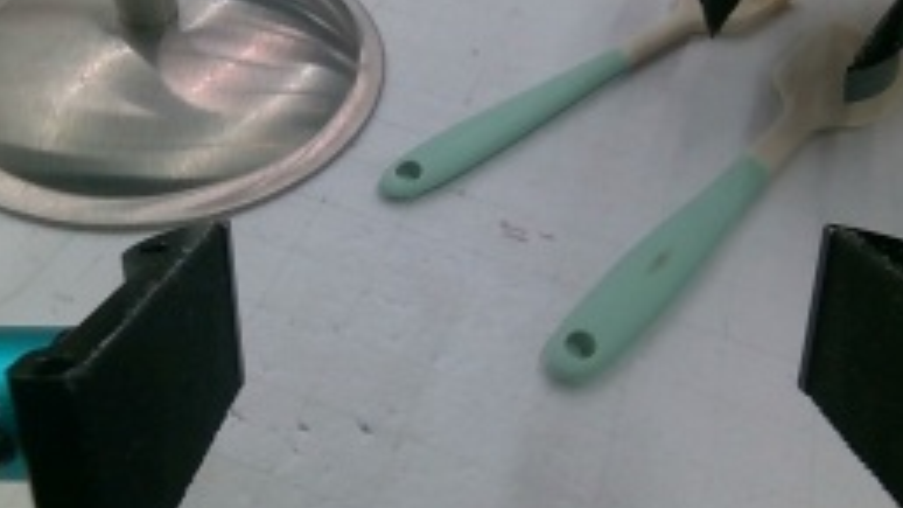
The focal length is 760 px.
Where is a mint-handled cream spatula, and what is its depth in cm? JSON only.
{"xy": [460, 148], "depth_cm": 23.5}
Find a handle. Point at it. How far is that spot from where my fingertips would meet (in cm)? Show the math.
Where the fingertips would meet: pixel (513, 280), depth ~ 11.4 cm
Handle: pixel (645, 278), depth ~ 21.5 cm
Forward = object depth - fingertip depth = 21.5 - 11.4 = 10.1 cm
Right of the fingertips ~ 4.6 cm
Down from the fingertips ~ 0.6 cm
Distance = sqrt(forward**2 + right**2 + down**2) = sqrt(10.1**2 + 4.6**2 + 0.6**2) = 11.1 cm
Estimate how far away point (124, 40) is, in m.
0.248
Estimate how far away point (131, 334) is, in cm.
7.4
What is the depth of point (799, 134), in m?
0.262
